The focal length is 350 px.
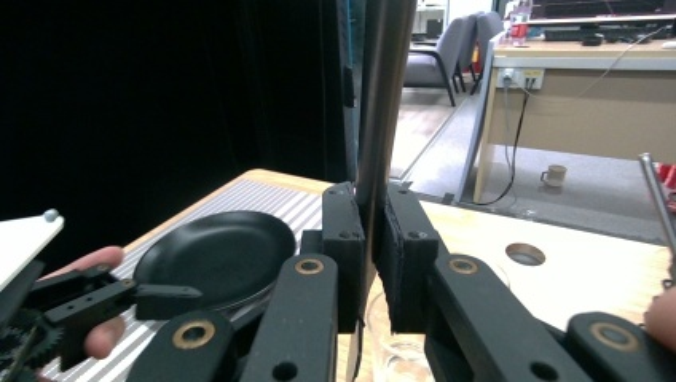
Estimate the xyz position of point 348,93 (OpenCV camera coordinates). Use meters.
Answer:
(0.057, -0.454, 1.586)

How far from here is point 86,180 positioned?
1057mm

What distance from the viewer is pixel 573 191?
180.4 centimetres

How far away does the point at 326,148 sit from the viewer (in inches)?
63.13

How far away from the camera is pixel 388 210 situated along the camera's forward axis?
9.1 centimetres

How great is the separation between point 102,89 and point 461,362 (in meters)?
1.28

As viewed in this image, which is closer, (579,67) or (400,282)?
(400,282)

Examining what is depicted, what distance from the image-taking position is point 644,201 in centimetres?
168.1

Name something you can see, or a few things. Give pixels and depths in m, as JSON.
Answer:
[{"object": "upright knife", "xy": [380, 104], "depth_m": 0.074}]

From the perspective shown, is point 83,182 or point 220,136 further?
point 220,136

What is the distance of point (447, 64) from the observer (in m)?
3.24

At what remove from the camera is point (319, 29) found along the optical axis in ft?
4.42

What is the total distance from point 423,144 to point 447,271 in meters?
2.55

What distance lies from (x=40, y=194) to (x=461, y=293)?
123.2cm

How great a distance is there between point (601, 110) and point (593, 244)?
1.17 m

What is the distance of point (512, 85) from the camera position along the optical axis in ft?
4.70

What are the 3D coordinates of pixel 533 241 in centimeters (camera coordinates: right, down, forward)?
(27.9, 7.0, 48.7)

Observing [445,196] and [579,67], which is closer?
[579,67]
